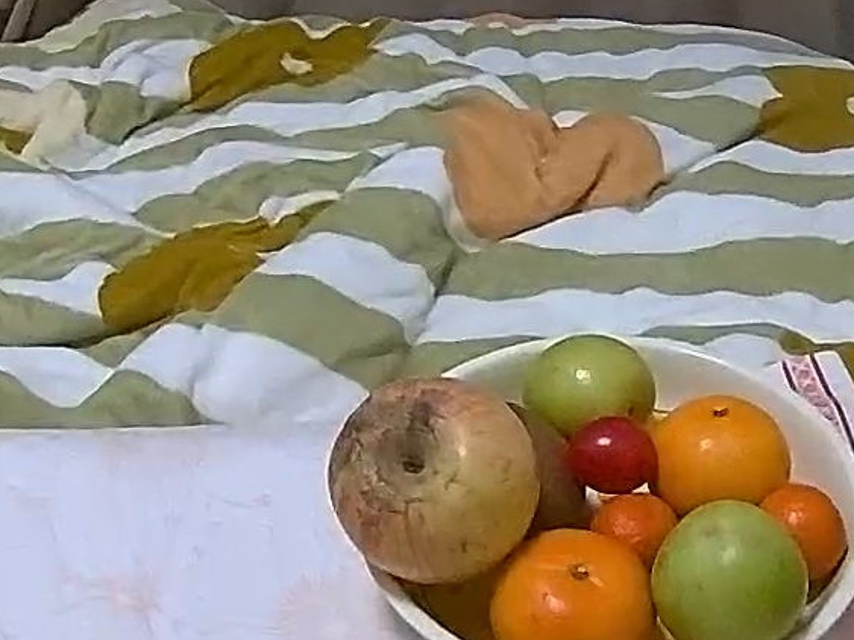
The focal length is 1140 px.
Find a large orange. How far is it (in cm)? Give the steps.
Location: (571, 599)
Endpoints: (494, 592), (653, 615)
Size in the image = √((653 - 494)² + (615 - 592)²) = 161 px
Actual size ≈ 5.5 cm
Depth = focal length × actual size / size in the image = 1140 × 5.5 / 161 = 38.9 cm
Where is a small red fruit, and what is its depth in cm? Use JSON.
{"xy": [613, 455], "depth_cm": 43.1}
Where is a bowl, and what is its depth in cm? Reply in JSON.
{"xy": [824, 463], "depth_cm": 45.7}
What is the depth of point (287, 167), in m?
1.061
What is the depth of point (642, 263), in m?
0.965
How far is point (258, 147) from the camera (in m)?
1.095
